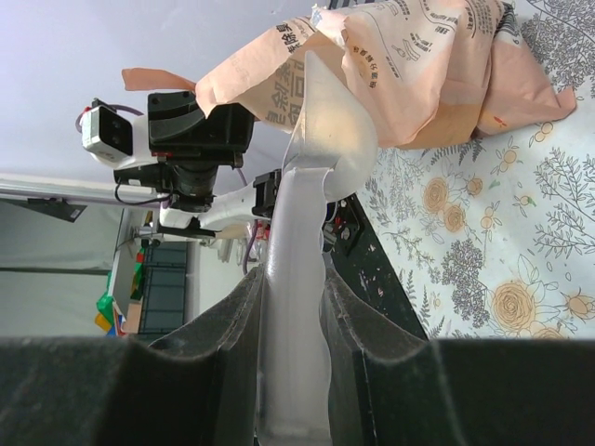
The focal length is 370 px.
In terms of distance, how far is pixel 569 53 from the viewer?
0.895 ft

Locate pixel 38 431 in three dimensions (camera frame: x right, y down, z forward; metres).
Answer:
(-0.021, 0.017, 0.030)

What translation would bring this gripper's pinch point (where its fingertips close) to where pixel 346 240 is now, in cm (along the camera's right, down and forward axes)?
(8.1, 0.2, 45.2)

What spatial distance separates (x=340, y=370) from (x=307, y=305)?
0.045 metres

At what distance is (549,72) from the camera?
286 mm

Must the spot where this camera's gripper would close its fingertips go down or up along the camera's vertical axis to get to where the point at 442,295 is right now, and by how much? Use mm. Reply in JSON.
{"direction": "down", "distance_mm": 53}

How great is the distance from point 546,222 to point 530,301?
63 mm

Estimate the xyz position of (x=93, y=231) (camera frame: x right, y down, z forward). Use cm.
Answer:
(-186.0, 4.3, 329.9)

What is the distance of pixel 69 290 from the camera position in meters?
2.867

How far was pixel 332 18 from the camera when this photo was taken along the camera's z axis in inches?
9.87

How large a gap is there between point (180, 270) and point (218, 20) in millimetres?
2410

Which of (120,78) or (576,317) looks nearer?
(576,317)

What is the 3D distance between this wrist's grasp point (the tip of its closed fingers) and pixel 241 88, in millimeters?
193

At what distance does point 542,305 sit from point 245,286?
26.1 centimetres

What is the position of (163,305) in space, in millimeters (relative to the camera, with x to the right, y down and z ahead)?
(-961, 558, 2597)

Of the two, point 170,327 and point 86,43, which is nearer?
point 86,43

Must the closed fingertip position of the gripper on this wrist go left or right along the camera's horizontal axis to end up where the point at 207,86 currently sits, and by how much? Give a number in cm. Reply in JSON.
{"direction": "left", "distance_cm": 7.2}

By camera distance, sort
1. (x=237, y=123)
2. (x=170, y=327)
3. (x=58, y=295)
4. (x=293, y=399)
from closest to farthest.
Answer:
(x=293, y=399), (x=237, y=123), (x=170, y=327), (x=58, y=295)

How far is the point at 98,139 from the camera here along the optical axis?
0.334 m

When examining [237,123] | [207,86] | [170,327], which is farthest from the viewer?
[170,327]

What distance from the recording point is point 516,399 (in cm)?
3.1

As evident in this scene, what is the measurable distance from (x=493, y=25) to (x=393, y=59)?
79mm

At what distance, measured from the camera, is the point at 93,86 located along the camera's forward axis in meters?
0.748

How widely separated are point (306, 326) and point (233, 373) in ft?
0.173

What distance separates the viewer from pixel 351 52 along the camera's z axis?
0.853 ft

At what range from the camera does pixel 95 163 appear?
0.855m
